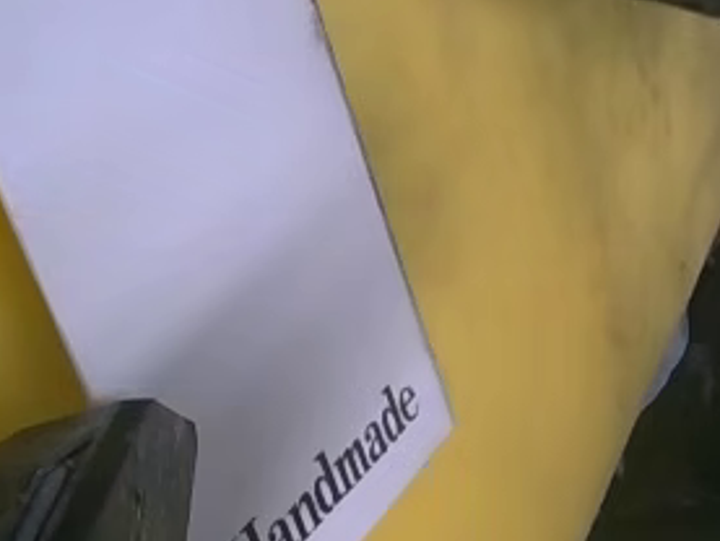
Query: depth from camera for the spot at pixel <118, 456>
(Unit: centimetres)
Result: 7.9 cm from the camera.
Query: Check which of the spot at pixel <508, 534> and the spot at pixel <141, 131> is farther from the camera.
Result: That's the spot at pixel <508, 534>.
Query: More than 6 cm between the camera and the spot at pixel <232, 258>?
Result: Yes
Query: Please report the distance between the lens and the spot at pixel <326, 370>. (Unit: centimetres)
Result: I'd estimate 13.5 cm.
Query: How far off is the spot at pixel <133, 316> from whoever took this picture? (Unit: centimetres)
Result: Approximately 10.7 cm.
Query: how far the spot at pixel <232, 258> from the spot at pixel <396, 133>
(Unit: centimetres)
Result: approx 6.8 cm
